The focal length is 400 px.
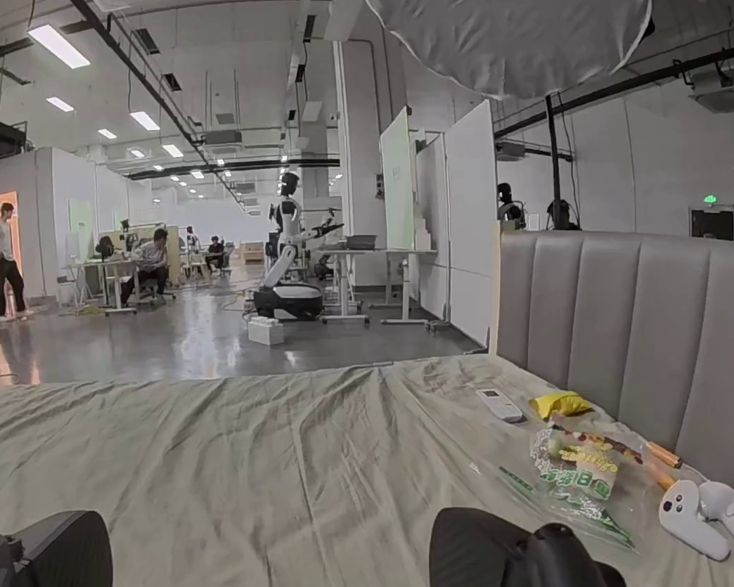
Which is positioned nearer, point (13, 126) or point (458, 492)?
point (458, 492)

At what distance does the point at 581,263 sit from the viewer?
792 millimetres

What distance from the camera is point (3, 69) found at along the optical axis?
4020mm

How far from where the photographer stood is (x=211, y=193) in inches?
278.21

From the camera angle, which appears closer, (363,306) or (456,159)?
(456,159)

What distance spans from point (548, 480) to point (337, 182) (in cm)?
735.0

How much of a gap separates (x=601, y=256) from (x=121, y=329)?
174.70 inches

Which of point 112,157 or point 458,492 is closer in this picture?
point 458,492

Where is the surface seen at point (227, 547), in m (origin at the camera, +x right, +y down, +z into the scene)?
(-0.144, 0.284, 0.364)

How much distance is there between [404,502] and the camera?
1.557 ft

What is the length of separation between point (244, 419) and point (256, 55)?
7375 millimetres

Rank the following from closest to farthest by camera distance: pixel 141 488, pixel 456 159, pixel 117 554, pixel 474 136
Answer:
pixel 117 554 → pixel 141 488 → pixel 474 136 → pixel 456 159

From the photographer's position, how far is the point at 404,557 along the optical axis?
0.374 m

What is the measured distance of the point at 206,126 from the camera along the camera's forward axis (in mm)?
7280

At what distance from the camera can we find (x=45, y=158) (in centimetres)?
517.7

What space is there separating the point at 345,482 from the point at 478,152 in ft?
9.012

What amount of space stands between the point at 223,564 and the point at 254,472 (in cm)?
19.3

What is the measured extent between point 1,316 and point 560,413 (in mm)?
6875

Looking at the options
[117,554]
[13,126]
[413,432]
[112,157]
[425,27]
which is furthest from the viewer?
[112,157]

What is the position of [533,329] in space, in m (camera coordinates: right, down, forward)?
(0.419, 0.079, 0.957)

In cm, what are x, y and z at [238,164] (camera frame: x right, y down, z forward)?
(-231.7, -250.3, 707.0)

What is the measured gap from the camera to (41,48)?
4088mm

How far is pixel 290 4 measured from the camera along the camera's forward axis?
533.0 centimetres
